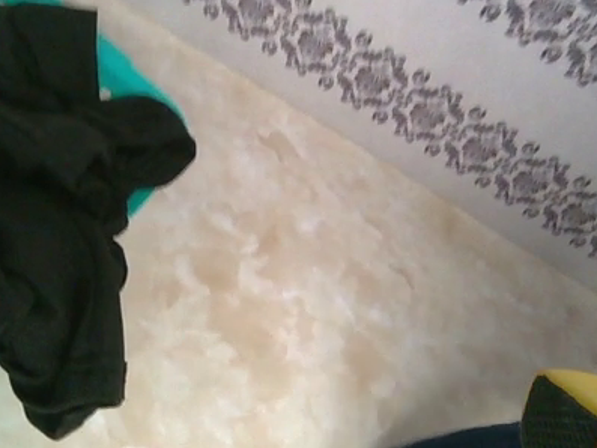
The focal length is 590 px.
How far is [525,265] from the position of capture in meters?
0.628

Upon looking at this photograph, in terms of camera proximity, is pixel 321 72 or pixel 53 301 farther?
pixel 321 72

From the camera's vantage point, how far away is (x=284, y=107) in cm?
55.1

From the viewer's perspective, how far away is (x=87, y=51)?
1.040 feet

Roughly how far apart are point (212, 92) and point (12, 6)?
0.226m

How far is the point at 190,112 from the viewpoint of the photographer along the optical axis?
487mm

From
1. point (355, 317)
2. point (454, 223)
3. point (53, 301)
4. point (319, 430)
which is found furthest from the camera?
point (454, 223)

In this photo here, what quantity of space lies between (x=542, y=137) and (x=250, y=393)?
332 mm

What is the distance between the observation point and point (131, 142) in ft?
0.985

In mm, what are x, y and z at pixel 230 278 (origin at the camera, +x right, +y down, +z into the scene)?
(-50, 40, 435)

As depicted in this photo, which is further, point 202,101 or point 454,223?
point 454,223

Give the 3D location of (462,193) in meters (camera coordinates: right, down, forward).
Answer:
(0.158, -0.031, 0.600)

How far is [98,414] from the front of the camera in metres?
0.343

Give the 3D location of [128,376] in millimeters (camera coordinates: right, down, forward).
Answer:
(-105, 94, 363)

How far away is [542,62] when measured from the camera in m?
0.477

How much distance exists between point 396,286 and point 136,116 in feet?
0.947

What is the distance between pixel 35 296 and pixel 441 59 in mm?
386

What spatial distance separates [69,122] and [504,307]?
0.455 meters

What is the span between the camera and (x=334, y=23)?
0.484m

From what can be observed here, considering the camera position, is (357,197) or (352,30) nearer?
(352,30)

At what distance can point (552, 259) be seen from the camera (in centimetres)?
64.5

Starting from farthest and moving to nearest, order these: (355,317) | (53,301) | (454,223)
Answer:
(454,223), (355,317), (53,301)

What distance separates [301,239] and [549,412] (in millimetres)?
395
